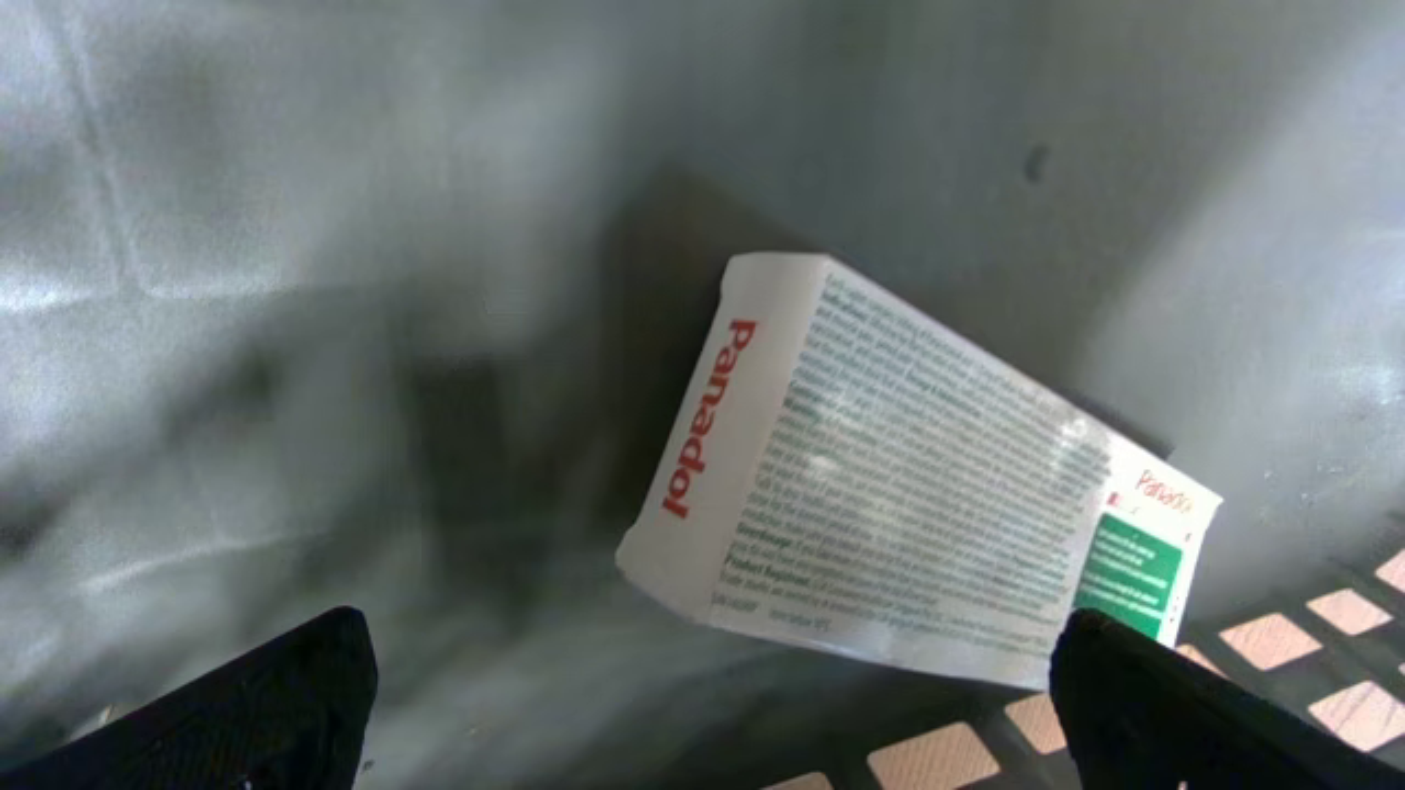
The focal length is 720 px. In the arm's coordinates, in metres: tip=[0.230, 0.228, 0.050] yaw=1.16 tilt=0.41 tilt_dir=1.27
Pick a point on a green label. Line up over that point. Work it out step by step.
Green label: pixel (1133, 560)
Going straight down, the gripper lands at: (675, 604)
Error right in the picture: about 0.095 m
Error up in the picture: about -0.016 m (measured in the arm's xy plane; from this camera angle, the point appears above the landing spot)
Picture right, in the arm's axes = (cos(yaw), sin(yaw)) = (cos(1.16), sin(1.16)) = (0.399, 0.917)
Picture up, in the arm's axes = (-sin(yaw), cos(yaw)) = (-0.917, 0.399)
Move = error right * picture right + error up * picture up = 0.095 * (0.399, 0.917) + (-0.016) * (-0.917, 0.399) = (0.053, 0.081) m
Target = tip + move = (0.230, 0.228) + (0.053, 0.081) = (0.283, 0.309) m
Length of the move = sqrt(0.053^2 + 0.081^2) = 0.097 m
Lined up already (within 0.02 m)? 0.097 >= 0.02, so no
